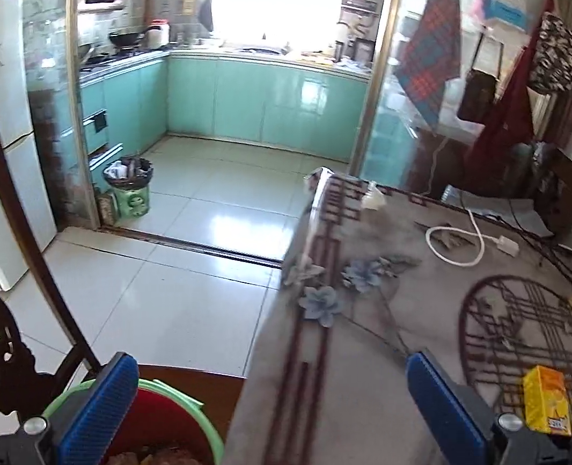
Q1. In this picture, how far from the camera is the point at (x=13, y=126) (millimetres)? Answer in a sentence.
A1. In camera coordinates, the point at (x=13, y=126) has a depth of 1017mm.

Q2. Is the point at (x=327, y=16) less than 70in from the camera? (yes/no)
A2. No.

